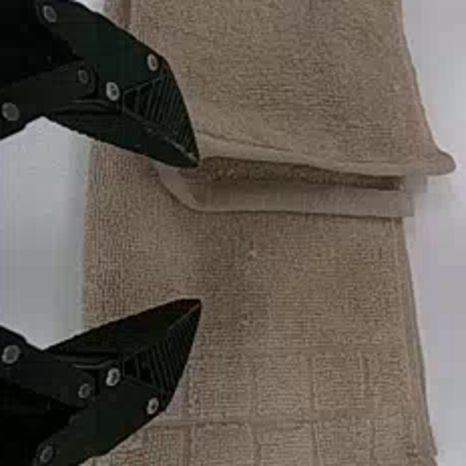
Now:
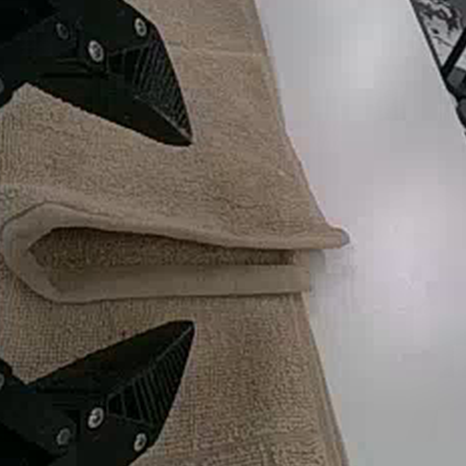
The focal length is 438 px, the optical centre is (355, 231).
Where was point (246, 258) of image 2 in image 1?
[356, 179]
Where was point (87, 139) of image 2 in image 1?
[215, 44]
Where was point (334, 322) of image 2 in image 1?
[428, 248]
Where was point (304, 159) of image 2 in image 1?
[419, 66]
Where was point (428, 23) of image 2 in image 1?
out of view
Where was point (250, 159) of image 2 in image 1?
[366, 69]
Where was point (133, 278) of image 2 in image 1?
[258, 193]
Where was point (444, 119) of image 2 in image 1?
out of view
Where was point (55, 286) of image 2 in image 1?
[196, 197]
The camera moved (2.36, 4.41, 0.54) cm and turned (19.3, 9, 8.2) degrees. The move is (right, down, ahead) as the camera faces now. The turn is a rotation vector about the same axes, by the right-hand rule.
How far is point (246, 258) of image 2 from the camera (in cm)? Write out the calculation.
Same point in image 1: (356, 179)
Lens distortion: small
Without the rotation = (356, 179) rotated by (-19.3, -9, -8.2) degrees = (289, 334)
Shift in y = 334 - 258 = 76 px
Pixels from centre = 334 - 231 = 103 px
Depth = (focal length · move down - pixels from centre · move ahead) / shift = (438 · 4.41 - 103 · 0.54) / 76 = (1931.58 - 55.62) / 76 = 1875.96 / 76 = 24.7 cm
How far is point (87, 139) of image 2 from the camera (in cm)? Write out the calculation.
Same point in image 1: (215, 44)
Lens distortion: small
Without the rotation = (215, 44) rotated by (-19.3, -9, -8.2) degrees = (133, 221)
Shift in y = 221 - 139 = 82 px
Pixels from centre = 221 - 231 = -10 px
Depth = (focal length · move down - pixels from centre · move ahead) / shift = (438 · 4.41 - (-10) · 0.54) / 82 = (1931.58 - (-5.4)) / 82 = 1936.98 / 82 = 23.6 cm
